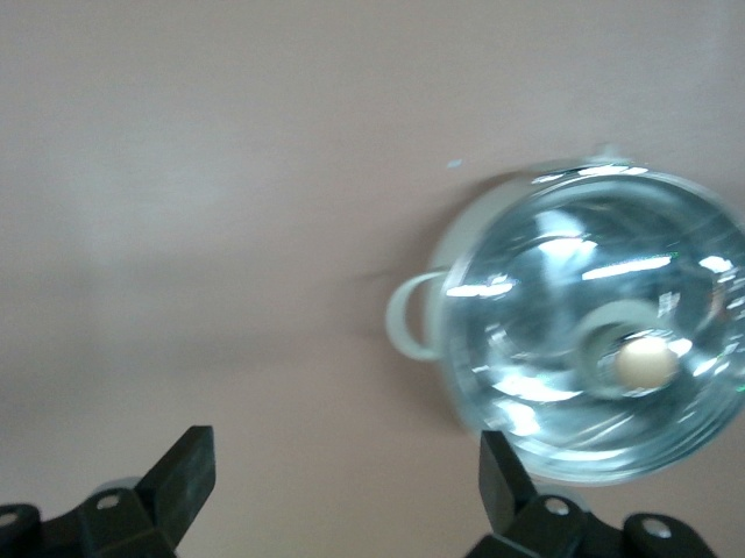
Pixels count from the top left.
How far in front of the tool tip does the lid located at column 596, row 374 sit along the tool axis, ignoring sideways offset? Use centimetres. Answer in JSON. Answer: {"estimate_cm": 15.6}
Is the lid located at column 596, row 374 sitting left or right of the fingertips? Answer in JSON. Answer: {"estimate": "right"}
